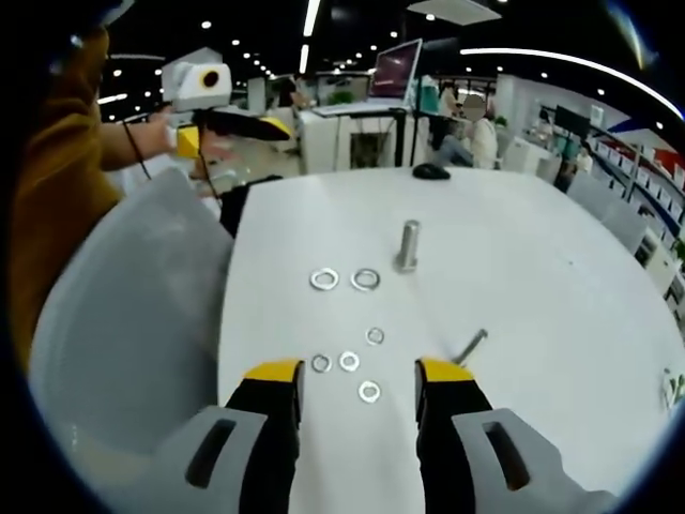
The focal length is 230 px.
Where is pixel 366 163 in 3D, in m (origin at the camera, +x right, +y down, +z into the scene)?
(0.183, -1.096, 2.378)

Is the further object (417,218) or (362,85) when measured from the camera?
(362,85)

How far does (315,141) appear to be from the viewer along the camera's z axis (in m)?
2.008

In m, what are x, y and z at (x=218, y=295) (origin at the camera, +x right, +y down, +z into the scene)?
(-0.178, 0.046, 0.270)

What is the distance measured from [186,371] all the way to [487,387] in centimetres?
29.4

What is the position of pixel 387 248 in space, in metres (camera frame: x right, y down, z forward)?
(0.053, -0.017, 0.317)

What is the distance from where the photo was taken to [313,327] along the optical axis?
0.729ft

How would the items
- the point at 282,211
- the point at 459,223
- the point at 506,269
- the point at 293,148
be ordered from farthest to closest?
1. the point at 293,148
2. the point at 282,211
3. the point at 459,223
4. the point at 506,269

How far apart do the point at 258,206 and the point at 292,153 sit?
3.398 m

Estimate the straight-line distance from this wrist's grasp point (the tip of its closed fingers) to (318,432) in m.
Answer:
0.082

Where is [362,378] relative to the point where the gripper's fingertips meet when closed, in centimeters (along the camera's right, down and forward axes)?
(0.7, 4.1, 5.5)

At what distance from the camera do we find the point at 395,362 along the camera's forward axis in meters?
0.192

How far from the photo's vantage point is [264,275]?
27.9cm

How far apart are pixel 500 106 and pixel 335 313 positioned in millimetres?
4743

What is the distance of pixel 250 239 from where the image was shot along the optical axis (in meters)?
0.342

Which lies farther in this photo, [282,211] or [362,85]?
[362,85]

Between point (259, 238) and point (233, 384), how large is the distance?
23.5 centimetres

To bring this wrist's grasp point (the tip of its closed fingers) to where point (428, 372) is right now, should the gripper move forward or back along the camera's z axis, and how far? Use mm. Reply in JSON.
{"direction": "back", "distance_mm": 36}

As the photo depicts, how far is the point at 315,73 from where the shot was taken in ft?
11.406

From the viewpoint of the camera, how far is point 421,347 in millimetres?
202

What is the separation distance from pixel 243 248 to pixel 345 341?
0.217 metres

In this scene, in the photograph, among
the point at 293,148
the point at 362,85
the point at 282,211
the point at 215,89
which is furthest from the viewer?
the point at 362,85

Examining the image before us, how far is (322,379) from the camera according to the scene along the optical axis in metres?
0.180

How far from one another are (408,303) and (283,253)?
183 millimetres

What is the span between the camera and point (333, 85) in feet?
11.862

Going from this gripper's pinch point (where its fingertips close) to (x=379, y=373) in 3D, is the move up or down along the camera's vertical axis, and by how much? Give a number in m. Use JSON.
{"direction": "down", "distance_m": 0.038}

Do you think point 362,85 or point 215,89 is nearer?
point 215,89
